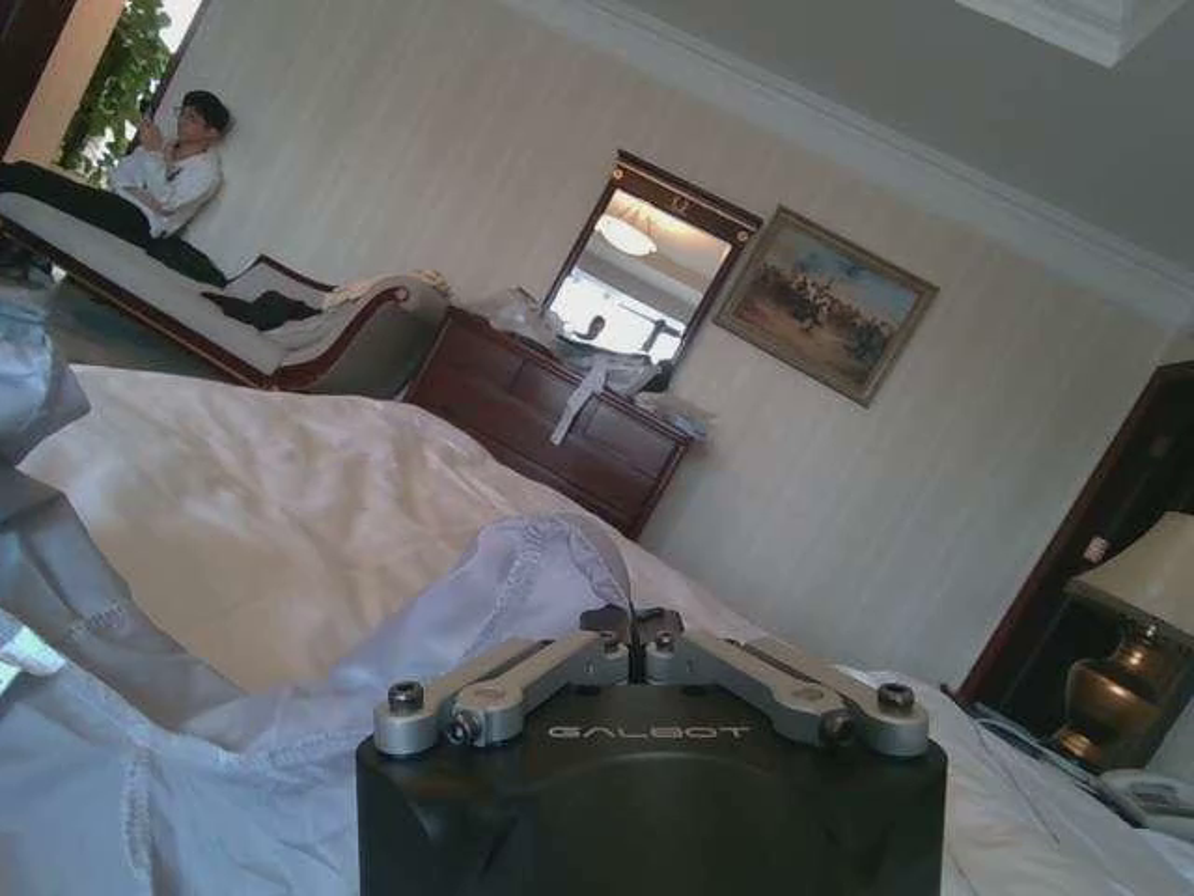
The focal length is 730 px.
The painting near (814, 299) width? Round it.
Something like 79 centimetres.

